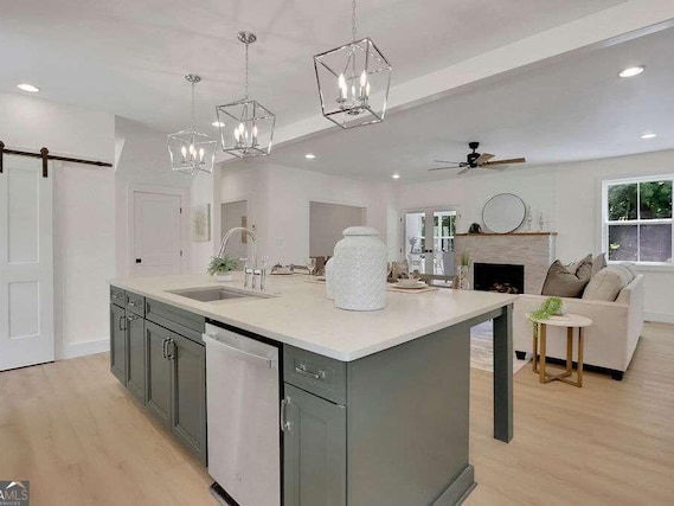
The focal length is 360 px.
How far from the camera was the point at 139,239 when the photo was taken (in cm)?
503

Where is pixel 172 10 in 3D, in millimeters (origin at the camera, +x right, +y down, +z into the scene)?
(-972, -1434, 2139)

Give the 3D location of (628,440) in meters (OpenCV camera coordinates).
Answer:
(1.73, 1.11, 2.18)

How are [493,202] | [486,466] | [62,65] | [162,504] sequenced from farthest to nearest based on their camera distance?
1. [493,202]
2. [62,65]
3. [486,466]
4. [162,504]

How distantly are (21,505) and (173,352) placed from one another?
89 cm

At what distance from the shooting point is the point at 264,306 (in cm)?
175

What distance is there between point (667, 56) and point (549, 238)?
387 centimetres

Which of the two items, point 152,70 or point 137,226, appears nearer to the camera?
point 152,70

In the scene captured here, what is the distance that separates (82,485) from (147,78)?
9.60 ft

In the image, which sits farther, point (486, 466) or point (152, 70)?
point (152, 70)

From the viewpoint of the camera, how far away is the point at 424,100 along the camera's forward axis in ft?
9.99

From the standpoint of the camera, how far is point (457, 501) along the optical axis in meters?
1.68

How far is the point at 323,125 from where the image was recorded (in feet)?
12.6

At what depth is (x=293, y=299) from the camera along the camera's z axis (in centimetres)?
198

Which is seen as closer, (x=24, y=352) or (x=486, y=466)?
(x=486, y=466)

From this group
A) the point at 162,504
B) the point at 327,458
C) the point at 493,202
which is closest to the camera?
the point at 327,458

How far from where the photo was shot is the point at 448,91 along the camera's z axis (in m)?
2.88

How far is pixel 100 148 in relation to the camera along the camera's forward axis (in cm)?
390

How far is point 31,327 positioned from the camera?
3469mm

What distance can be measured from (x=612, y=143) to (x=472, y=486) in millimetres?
5035

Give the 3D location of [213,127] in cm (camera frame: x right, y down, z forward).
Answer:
(-149, -152, 438)

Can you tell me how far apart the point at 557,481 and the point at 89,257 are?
14.5 feet

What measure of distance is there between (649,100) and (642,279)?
190cm
